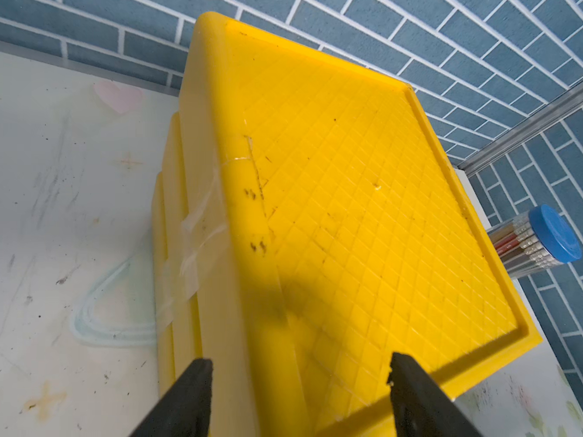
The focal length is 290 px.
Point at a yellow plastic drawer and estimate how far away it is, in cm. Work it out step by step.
Pixel: (341, 265)
Edges: (193, 34), (391, 413)
Apparent span = sqrt((391 - 193)**2 + (413 - 34)**2) = 428 px
Actual span ~ 20.1 cm
Depth = focal length * actual span / apparent span = 290 * 20.1 / 428 = 13.6 cm
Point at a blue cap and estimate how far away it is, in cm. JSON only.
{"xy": [556, 234], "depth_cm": 33.6}
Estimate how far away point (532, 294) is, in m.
0.677
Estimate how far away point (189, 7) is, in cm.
35.5
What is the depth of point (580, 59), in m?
0.556
